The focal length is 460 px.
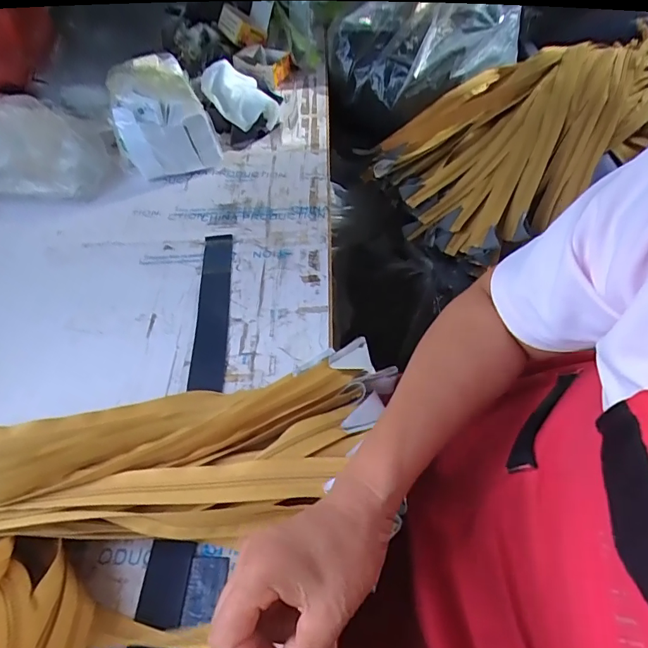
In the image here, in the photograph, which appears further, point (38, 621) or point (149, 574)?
point (149, 574)

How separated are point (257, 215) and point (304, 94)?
329 millimetres

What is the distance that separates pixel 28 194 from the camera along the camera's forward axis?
2.268 feet

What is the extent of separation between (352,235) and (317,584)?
0.71 metres

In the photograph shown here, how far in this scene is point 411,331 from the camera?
917 millimetres

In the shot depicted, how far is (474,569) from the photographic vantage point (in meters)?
0.40

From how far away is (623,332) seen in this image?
24.4 centimetres

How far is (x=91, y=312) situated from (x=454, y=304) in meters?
0.44

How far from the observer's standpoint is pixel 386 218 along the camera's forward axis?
0.90 metres

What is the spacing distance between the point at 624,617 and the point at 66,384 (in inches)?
21.94

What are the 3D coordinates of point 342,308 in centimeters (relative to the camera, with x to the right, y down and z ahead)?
(3.6, -3.1, 90.7)

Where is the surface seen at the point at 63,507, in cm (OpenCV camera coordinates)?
(-21.4, 15.1, 37.7)

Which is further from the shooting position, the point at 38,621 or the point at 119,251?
the point at 119,251

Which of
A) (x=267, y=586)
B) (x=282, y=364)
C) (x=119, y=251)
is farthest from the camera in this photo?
(x=119, y=251)

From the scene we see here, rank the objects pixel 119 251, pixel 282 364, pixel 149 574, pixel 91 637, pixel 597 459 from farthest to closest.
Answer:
pixel 119 251 → pixel 282 364 → pixel 149 574 → pixel 91 637 → pixel 597 459

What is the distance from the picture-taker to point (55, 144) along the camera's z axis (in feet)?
2.19

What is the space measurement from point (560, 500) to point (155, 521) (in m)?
0.31

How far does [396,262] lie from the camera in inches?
34.51

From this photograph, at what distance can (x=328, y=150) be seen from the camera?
748mm

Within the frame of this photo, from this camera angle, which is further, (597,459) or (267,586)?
(597,459)

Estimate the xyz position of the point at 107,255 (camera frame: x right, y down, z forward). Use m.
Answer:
(-0.293, -0.092, 0.621)

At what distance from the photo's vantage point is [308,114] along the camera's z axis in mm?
815

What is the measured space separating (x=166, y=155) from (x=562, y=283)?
1.942ft
